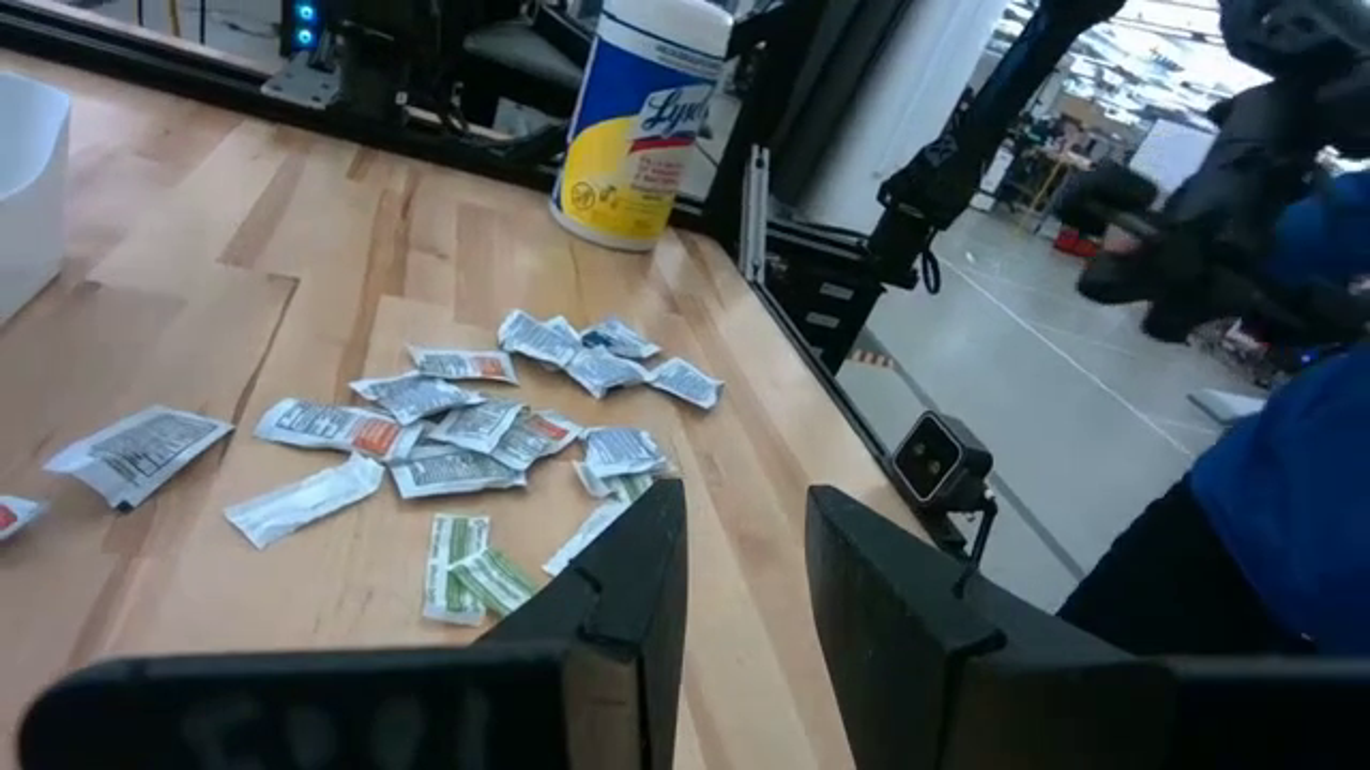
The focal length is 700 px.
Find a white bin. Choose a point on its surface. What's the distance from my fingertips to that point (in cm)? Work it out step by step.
Where the fingertips would meet: at (755, 512), depth ~ 11.0 cm
White bin: at (35, 148), depth ~ 30.8 cm
Ahead = object depth - fingertip depth = 30.8 - 11.0 = 19.8 cm
Right of the fingertips ~ -30.4 cm
Down from the fingertips ~ -12.8 cm
Total distance = sqrt(ahead**2 + right**2 + down**2) = sqrt(19.8**2 + (-30.4)**2 + (-12.8)**2) = 38.5 cm
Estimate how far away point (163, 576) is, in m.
0.217
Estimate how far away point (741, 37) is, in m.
0.650
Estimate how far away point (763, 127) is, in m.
0.699
